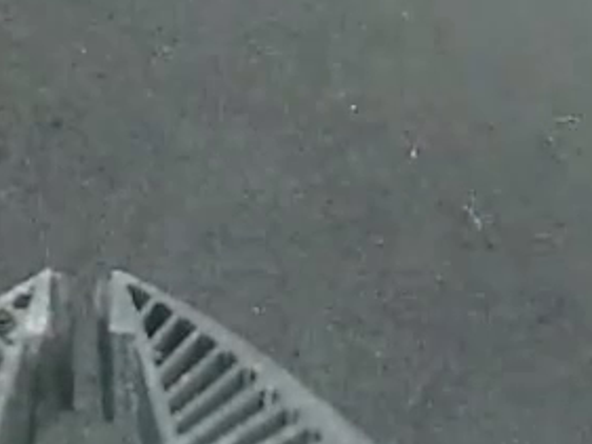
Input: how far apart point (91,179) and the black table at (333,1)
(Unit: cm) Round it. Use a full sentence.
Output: From point (91,179) to the black table at (333,1) it is 12 cm.
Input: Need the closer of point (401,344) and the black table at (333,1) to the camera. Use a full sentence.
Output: In the depth comparison of point (401,344) and the black table at (333,1), the closer one is point (401,344).
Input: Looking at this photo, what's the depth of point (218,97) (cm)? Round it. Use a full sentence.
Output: The z-distance from the camera to point (218,97) is 30 cm.
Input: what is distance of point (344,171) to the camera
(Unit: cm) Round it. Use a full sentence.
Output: The depth of point (344,171) is 29 cm.
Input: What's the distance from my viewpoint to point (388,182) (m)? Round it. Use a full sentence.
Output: Point (388,182) sits 0.30 m from the camera.
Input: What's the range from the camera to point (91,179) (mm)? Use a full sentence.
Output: The camera sees point (91,179) at a depth of 266 mm.
